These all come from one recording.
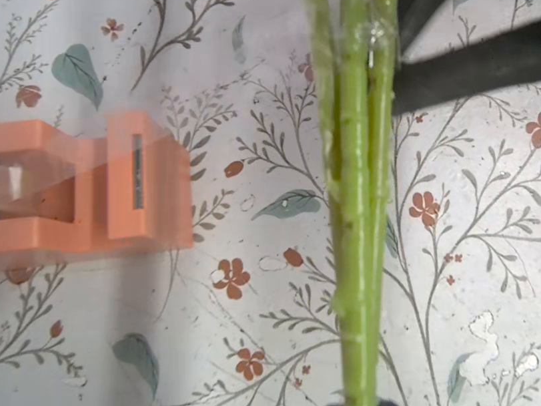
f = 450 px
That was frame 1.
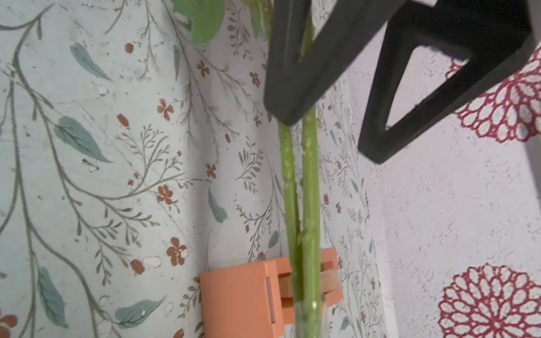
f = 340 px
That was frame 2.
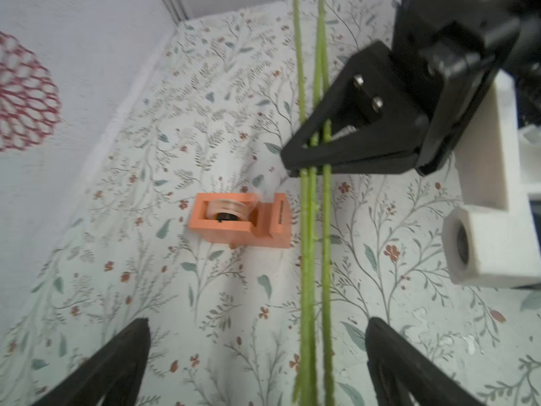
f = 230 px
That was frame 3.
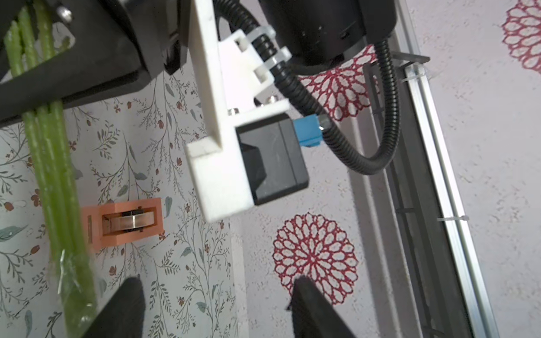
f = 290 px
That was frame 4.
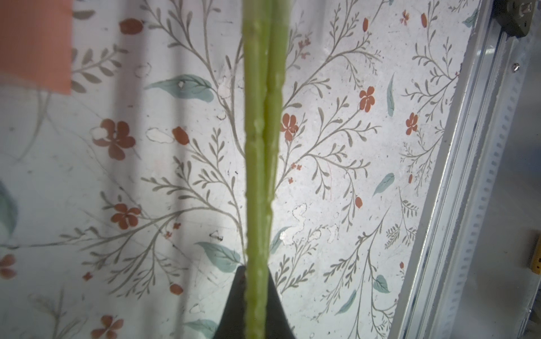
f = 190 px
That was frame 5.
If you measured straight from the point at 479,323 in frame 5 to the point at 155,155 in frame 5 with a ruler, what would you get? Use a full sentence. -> Between the point at 479,323 in frame 5 and the point at 155,155 in frame 5, the distance is 50.7 cm.
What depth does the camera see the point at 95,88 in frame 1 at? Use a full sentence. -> The scene depth at the point at 95,88 in frame 1 is 24.0 cm.
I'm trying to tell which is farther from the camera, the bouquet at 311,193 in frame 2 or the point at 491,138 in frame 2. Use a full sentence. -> For the bouquet at 311,193 in frame 2 versus the point at 491,138 in frame 2, the deeper object is the point at 491,138 in frame 2.
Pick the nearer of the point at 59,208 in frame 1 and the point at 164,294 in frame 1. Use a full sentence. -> Looking at the point at 59,208 in frame 1 and the point at 164,294 in frame 1, what sits nearer the lens is the point at 59,208 in frame 1.
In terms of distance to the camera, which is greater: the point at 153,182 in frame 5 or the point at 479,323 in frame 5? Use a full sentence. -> Measured from the camera, the farther of the point at 153,182 in frame 5 and the point at 479,323 in frame 5 is the point at 479,323 in frame 5.
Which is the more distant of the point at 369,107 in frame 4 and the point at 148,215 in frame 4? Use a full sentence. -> Of the point at 369,107 in frame 4 and the point at 148,215 in frame 4, the one with the larger depth is the point at 369,107 in frame 4.
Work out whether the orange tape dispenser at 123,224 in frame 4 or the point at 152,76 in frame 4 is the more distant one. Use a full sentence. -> Looking at the orange tape dispenser at 123,224 in frame 4 and the point at 152,76 in frame 4, the one further back is the orange tape dispenser at 123,224 in frame 4.
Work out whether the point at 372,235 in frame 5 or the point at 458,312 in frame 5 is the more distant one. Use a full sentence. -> Of the point at 372,235 in frame 5 and the point at 458,312 in frame 5, the camera is farther from the point at 458,312 in frame 5.
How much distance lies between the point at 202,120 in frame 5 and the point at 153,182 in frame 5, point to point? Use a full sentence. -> From the point at 202,120 in frame 5 to the point at 153,182 in frame 5 it is 3.8 cm.
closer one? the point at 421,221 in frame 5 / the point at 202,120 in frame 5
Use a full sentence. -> Comparing the point at 421,221 in frame 5 with the point at 202,120 in frame 5, the nearer to the camera is the point at 202,120 in frame 5.
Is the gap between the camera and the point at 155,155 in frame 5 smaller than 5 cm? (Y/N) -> N.
